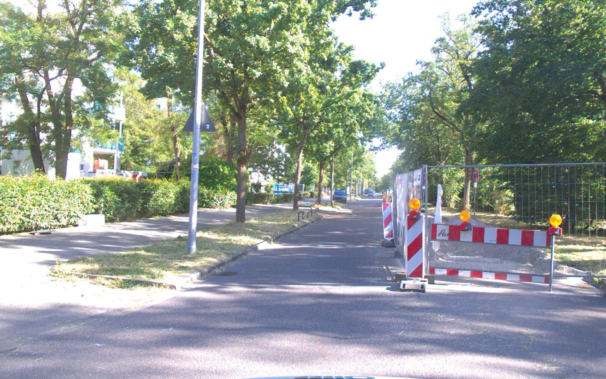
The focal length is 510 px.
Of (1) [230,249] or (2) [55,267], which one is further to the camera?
(1) [230,249]

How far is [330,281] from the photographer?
9.08 metres

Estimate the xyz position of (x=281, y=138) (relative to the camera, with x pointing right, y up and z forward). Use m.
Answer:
(-2.12, 3.69, 41.17)

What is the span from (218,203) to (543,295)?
83.7 feet

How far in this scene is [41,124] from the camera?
23367 millimetres

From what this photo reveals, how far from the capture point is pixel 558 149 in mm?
19398

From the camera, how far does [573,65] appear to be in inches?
569

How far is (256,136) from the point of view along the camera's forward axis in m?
39.7

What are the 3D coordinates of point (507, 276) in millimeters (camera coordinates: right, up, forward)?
(3426, -1471, 8748)

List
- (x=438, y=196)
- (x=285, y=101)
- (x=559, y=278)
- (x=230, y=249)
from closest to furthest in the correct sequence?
(x=559, y=278) → (x=230, y=249) → (x=285, y=101) → (x=438, y=196)

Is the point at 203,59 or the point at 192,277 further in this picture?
the point at 203,59

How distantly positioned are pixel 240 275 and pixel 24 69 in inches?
658

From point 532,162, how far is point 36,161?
869 inches

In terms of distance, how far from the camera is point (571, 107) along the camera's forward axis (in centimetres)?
1677

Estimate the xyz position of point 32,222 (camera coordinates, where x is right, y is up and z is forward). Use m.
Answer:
(-7.66, -0.96, 14.18)

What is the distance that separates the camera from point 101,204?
17.9m

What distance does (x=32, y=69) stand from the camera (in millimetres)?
20789

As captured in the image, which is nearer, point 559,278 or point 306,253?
point 559,278

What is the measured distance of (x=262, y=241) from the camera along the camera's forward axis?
600 inches

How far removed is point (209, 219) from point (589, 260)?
1618 cm

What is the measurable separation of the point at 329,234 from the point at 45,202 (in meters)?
9.49

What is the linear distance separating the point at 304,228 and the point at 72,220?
954 centimetres

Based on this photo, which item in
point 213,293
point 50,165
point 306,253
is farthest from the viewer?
point 50,165
